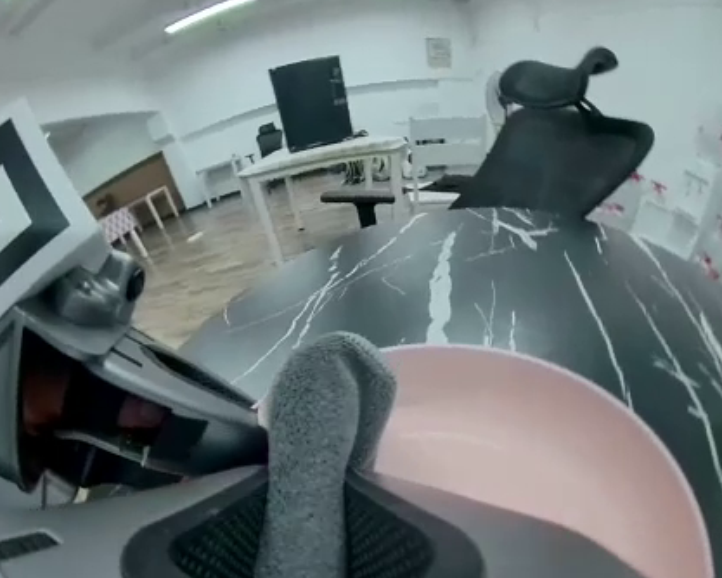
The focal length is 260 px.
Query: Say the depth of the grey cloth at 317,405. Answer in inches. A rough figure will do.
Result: 4 inches.
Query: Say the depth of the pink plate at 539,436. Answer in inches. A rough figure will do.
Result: 5 inches.
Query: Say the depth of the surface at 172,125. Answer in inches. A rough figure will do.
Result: 153 inches.
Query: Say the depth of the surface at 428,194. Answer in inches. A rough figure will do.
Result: 60 inches.
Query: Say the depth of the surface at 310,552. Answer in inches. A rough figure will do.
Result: 2 inches.
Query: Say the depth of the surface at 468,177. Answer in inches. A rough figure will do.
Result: 60 inches.
